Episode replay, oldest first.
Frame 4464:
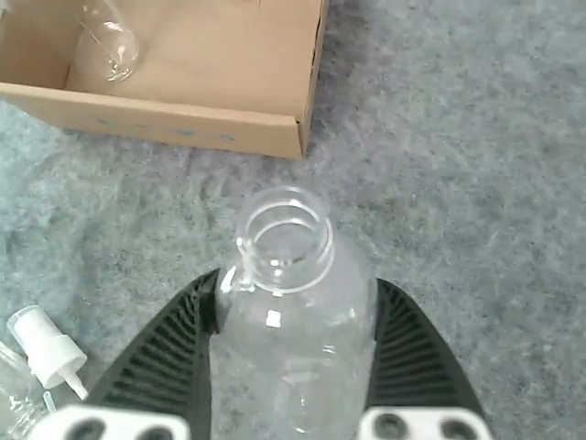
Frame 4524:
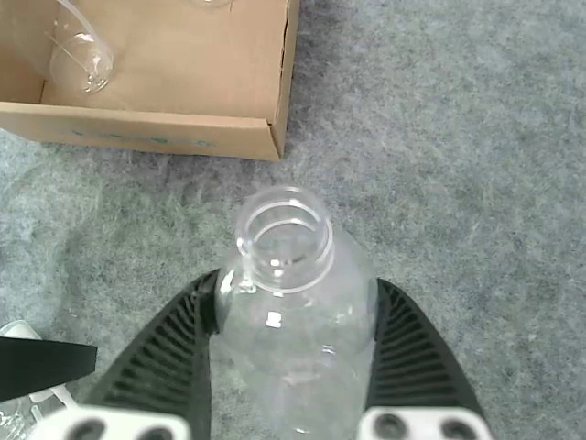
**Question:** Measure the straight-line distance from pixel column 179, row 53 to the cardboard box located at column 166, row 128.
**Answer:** Roughly 0.086 meters

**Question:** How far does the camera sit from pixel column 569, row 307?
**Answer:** Roughly 0.217 meters

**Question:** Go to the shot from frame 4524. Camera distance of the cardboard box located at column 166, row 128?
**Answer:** Roughly 0.200 meters

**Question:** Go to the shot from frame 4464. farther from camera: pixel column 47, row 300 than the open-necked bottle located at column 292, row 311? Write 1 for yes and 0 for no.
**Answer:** 1

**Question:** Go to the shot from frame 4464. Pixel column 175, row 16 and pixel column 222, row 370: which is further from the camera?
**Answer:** Pixel column 175, row 16

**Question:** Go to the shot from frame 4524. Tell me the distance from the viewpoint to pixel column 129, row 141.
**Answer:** Roughly 0.228 meters

